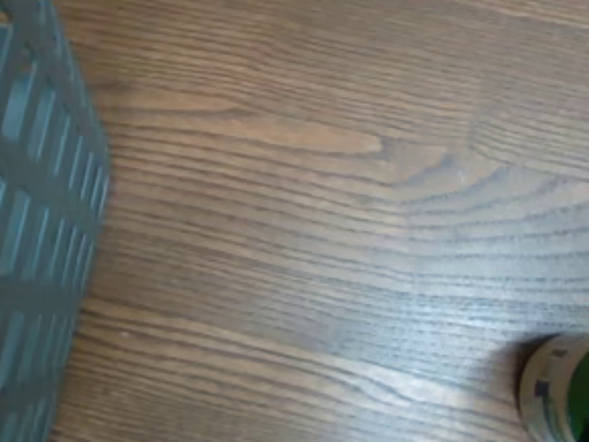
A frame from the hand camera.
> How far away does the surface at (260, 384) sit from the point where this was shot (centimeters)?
That's 34.6 centimeters.
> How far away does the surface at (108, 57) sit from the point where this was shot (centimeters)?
That's 37.5 centimeters.
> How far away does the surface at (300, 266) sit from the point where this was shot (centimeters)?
That's 35.7 centimeters.
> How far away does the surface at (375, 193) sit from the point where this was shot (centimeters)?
That's 36.5 centimeters.
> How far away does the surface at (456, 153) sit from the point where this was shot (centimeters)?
That's 37.1 centimeters.
